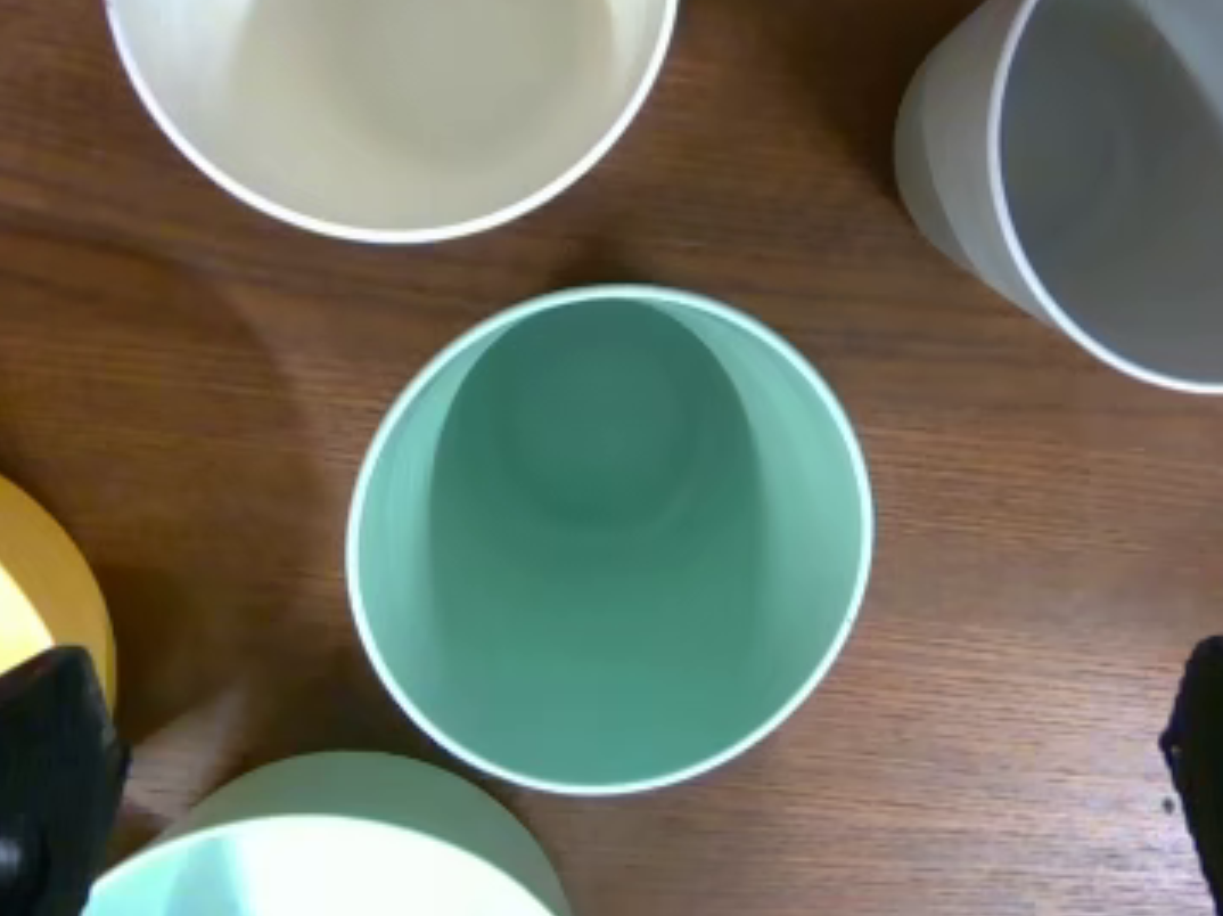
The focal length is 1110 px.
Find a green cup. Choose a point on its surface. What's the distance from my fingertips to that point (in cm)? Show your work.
Where the fingertips would meet: at (644, 703), depth ≈ 9.5 cm
Green cup: at (609, 524), depth ≈ 24.6 cm
Forward = object depth - fingertip depth = 24.6 - 9.5 = 15.1 cm
Right of the fingertips ≈ -0.9 cm
Down from the fingertips ≈ 1.4 cm
Distance = sqrt(forward^2 + right^2 + down^2) = sqrt(15.1^2 + (-0.9)^2 + 1.4^2) = 15.2 cm
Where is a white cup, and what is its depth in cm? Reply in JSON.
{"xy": [1193, 121], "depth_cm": 22.5}
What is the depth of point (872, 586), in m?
0.26
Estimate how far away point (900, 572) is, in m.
0.26
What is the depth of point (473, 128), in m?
0.23
